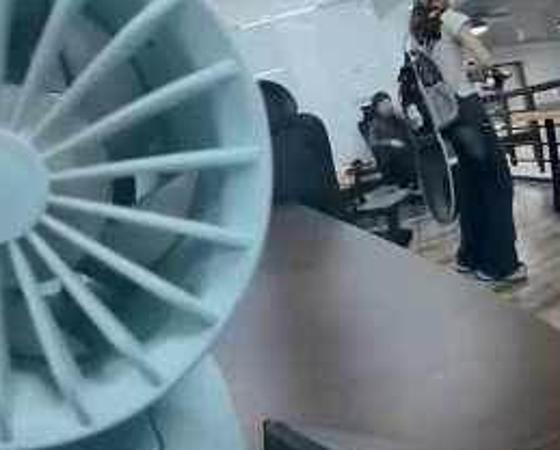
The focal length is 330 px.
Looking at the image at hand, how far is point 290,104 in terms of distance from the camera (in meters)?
1.093

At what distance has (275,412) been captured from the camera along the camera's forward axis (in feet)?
0.592

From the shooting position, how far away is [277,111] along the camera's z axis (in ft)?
3.601

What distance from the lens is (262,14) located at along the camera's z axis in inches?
135.25

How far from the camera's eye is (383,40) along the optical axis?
3686 millimetres

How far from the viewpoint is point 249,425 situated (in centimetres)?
17.1

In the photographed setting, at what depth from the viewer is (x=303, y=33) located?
3.530 metres

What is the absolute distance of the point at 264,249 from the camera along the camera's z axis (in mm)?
543

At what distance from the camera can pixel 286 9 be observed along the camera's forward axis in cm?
347.3
